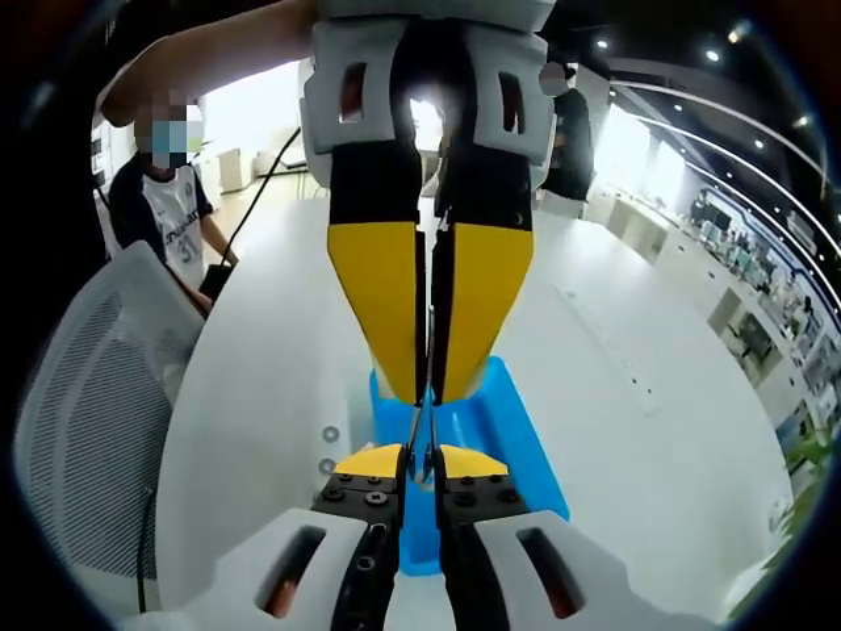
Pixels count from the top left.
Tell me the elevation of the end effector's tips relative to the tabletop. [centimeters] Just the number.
10.7
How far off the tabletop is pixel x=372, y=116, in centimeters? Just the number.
23.6
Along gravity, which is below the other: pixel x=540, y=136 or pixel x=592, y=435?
pixel x=592, y=435
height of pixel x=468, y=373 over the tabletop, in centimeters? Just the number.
18.0
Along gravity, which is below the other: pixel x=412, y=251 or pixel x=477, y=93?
pixel x=412, y=251
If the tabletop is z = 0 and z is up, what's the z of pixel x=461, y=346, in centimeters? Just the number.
18.6
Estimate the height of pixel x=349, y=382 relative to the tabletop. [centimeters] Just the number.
0.0
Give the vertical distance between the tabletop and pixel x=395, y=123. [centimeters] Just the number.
23.4
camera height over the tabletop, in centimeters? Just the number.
23.6
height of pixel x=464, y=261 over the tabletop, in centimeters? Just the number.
20.5
